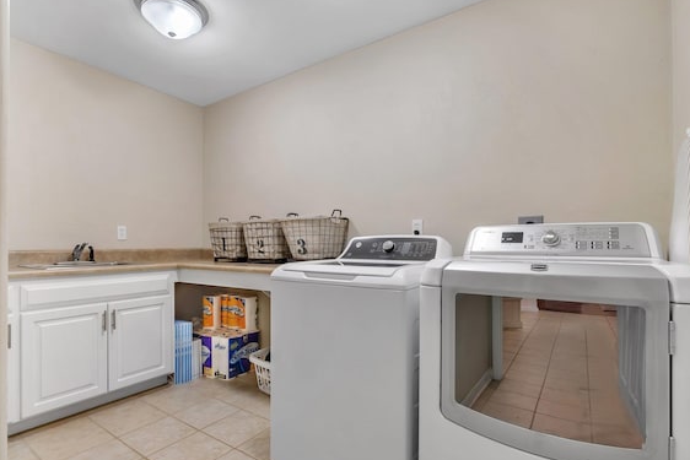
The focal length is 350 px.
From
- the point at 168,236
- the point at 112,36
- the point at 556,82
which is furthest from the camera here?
the point at 168,236

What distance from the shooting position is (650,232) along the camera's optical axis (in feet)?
3.90

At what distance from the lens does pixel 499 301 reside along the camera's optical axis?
112 cm

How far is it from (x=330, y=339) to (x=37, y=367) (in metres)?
1.71

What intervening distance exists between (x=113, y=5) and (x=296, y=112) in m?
1.25

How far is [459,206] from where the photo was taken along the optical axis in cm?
199

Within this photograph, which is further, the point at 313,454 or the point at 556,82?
the point at 556,82

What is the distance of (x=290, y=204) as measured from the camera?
2765 millimetres

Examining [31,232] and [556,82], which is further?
[31,232]

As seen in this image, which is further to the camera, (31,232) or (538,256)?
(31,232)

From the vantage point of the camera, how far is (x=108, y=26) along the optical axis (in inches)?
86.2

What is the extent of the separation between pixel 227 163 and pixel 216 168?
175mm

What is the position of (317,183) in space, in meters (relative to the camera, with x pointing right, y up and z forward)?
(-0.21, 0.35, 2.60)

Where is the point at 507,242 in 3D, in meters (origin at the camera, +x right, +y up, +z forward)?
(0.64, -0.05, 1.39)

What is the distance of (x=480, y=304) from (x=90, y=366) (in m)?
2.27

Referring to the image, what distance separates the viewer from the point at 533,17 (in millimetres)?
1787

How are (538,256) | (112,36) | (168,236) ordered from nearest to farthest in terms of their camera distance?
(538,256)
(112,36)
(168,236)

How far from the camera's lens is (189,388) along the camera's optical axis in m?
2.50

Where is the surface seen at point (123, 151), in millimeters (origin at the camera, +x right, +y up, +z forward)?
(-1839, 653, 2888)

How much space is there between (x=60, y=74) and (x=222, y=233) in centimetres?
161

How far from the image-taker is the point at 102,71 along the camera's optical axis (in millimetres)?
2737

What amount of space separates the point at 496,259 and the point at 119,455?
198 centimetres

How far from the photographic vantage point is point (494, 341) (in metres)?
1.16
